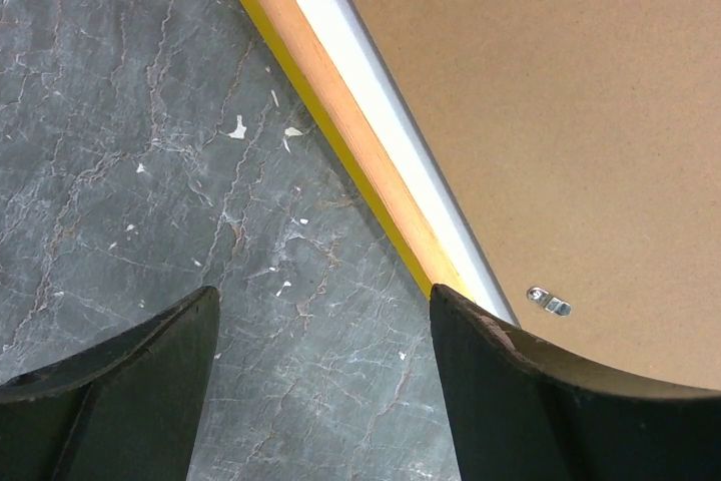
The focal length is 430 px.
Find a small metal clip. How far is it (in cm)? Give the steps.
Position in the image: (550, 303)
Opposite edges: (528, 290), (569, 313)
Apparent size = √((569 − 528)² + (313 − 290)²) = 47 px
Physical size ≈ 2.7 cm
Depth = focal length × physical size / apparent size = 430 × 2.7 / 47 = 24.7 cm
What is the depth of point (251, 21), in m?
0.195
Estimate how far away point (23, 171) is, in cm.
17.7
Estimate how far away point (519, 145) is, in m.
0.210
